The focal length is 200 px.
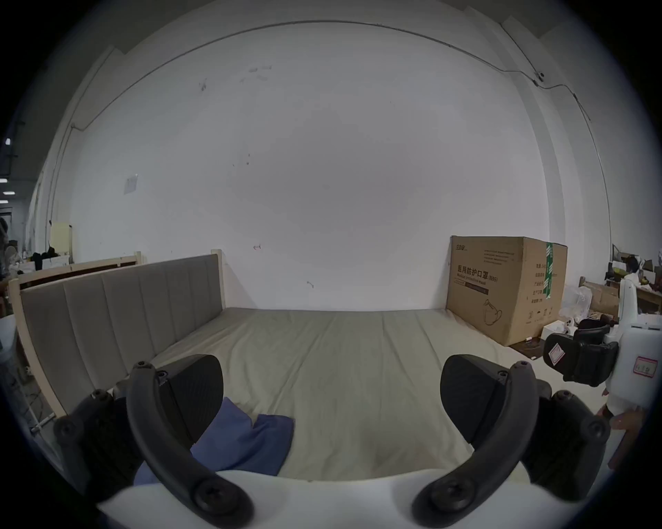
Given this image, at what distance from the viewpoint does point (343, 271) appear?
3.842 ft

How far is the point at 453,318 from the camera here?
39.20 inches

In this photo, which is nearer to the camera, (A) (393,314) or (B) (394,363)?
(B) (394,363)

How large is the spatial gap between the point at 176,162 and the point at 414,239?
5.935 ft

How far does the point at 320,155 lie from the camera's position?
3.528 feet

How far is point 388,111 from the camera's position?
1.020 meters

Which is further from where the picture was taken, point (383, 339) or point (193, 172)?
point (193, 172)

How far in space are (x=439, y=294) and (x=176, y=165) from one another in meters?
2.131

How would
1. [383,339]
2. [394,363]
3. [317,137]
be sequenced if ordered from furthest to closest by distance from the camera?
[317,137] → [383,339] → [394,363]

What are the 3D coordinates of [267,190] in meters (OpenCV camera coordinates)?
(-0.393, -0.458, 1.104)

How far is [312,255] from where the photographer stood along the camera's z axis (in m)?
1.159

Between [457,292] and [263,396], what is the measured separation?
1.188 metres

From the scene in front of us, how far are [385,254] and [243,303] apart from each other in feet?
3.149

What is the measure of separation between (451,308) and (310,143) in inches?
55.05

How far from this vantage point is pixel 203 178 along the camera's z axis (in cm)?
107.8

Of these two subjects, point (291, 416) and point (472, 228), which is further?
point (472, 228)

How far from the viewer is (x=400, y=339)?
0.802 m

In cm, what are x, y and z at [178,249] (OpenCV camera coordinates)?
(-110.2, -11.3, 113.9)

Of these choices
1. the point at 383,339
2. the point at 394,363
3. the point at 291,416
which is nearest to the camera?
the point at 291,416

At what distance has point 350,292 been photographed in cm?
118.7

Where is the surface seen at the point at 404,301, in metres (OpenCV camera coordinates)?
(0.469, 0.234, 1.195)

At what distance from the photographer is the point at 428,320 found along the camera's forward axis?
1.005 meters

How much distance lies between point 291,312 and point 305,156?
0.956 m
